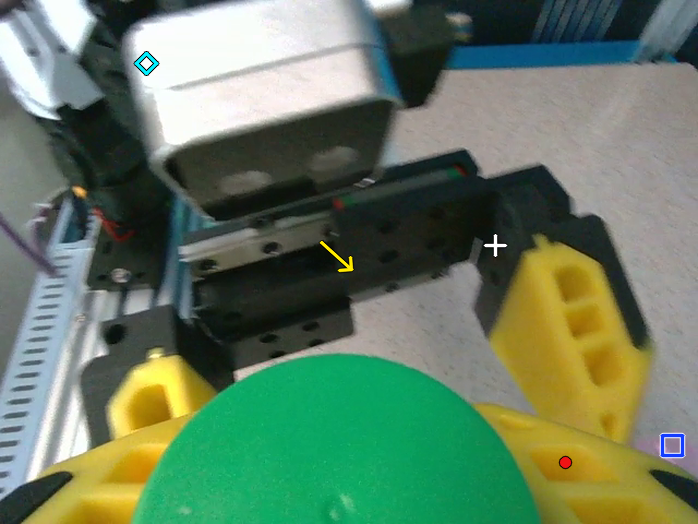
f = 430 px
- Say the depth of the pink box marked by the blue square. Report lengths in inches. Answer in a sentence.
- Seen from the camera, the pink box marked by the blue square lies at a depth of 13.6 in.
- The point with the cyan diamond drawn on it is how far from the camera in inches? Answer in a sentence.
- In camera coordinates, the point with the cyan diamond drawn on it has a depth of 2.6 in.
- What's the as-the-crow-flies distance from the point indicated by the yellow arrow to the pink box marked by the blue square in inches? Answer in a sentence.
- Between the point indicated by the yellow arrow and the pink box marked by the blue square, the distance is 14.2 in.
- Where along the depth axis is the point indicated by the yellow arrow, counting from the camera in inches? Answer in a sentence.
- The depth of the point indicated by the yellow arrow is 5.6 in.
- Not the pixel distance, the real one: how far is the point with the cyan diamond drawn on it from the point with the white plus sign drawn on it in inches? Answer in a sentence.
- The point with the cyan diamond drawn on it and the point with the white plus sign drawn on it sit about 4.4 in from each other.
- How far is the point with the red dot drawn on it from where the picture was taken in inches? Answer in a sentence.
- The distance from the camera to the point with the red dot drawn on it is 2.5 in.
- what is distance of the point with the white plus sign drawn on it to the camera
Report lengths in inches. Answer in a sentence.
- The camera is separated from the point with the white plus sign drawn on it by 5.5 in.
